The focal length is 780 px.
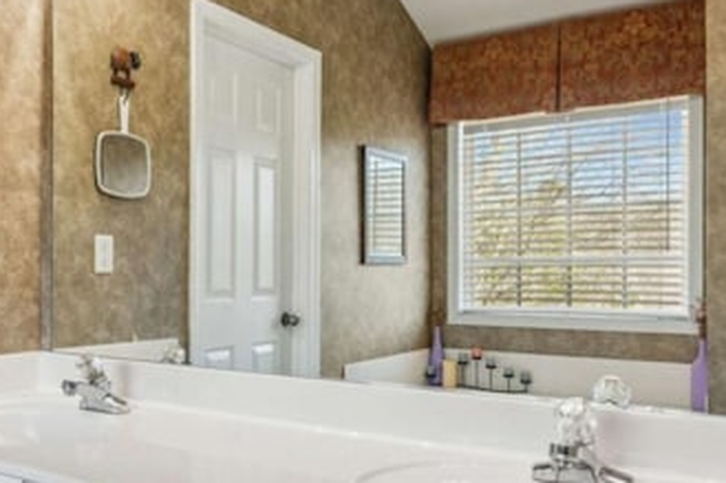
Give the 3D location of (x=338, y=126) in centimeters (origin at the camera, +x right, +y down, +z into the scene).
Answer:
(-5, -23, 160)

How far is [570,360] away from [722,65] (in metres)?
0.53

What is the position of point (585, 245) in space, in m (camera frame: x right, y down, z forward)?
(0.37, 0.01, 1.37)

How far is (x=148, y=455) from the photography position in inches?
52.9

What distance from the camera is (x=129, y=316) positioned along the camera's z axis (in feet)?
6.20

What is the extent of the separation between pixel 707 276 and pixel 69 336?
148 centimetres

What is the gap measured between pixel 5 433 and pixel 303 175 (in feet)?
2.72

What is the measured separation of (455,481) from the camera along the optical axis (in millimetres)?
1199

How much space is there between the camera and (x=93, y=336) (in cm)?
193

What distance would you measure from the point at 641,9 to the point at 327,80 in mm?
610

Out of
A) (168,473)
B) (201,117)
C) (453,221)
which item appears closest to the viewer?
(168,473)

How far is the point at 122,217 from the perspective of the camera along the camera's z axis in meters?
1.92

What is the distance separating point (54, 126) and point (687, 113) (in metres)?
1.49

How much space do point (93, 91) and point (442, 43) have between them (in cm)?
95

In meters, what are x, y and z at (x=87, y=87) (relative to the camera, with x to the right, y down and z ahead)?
(-0.71, -0.40, 1.95)

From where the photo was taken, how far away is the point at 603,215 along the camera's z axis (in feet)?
4.44

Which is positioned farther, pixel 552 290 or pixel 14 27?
pixel 14 27

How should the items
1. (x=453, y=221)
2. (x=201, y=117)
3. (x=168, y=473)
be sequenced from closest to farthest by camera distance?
(x=168, y=473) < (x=453, y=221) < (x=201, y=117)

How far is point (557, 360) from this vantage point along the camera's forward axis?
1.38 m

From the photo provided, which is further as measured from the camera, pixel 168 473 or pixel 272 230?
pixel 272 230

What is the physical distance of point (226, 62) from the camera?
1.75m

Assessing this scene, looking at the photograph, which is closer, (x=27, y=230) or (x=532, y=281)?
(x=532, y=281)

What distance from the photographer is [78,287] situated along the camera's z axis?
1.95 meters
